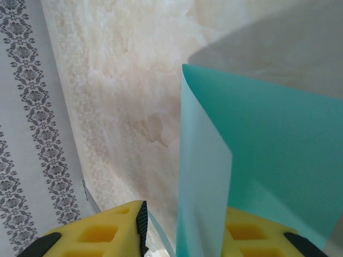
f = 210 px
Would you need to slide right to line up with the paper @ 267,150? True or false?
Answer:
true
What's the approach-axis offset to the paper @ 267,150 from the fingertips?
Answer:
around 1.2 centimeters
